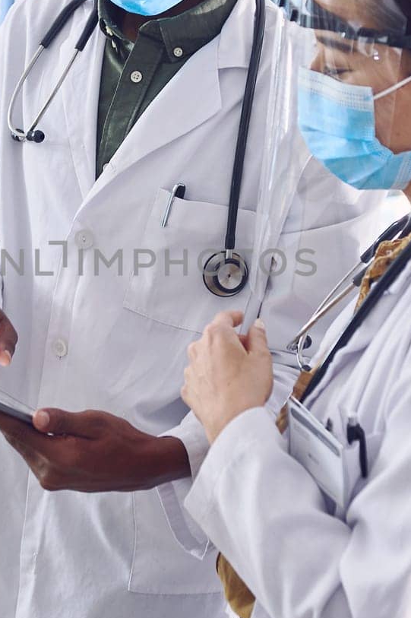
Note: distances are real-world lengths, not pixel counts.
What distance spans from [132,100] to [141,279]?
0.24m

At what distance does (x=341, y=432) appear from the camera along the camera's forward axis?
2.94 ft

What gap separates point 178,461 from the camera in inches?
44.1

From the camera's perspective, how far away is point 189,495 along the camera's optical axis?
92cm

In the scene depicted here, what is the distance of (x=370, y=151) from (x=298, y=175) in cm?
18

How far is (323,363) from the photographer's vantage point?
1.02m

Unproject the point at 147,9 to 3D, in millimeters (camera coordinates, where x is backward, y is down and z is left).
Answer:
(-1353, -377, 73)

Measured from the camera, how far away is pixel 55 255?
1385 millimetres

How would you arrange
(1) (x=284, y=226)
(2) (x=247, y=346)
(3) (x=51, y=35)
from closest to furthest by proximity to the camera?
(2) (x=247, y=346) → (1) (x=284, y=226) → (3) (x=51, y=35)

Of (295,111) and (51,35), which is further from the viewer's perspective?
(51,35)

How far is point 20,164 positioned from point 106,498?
463 millimetres

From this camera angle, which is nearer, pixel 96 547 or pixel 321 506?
pixel 321 506

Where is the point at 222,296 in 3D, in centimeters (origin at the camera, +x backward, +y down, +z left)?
(-133, -2, -2)

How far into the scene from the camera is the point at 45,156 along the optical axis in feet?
4.65

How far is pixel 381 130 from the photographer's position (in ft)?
3.09

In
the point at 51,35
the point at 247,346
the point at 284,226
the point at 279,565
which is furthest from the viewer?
the point at 51,35

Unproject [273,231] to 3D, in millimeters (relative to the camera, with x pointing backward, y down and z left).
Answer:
(-1216, -87, -76)

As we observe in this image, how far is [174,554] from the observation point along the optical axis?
1.35 m

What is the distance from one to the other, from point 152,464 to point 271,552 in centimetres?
30

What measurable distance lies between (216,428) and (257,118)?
1.81ft

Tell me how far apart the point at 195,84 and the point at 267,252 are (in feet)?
0.86

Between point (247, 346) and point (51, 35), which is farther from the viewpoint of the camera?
point (51, 35)

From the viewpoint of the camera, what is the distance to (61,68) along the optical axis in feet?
4.71
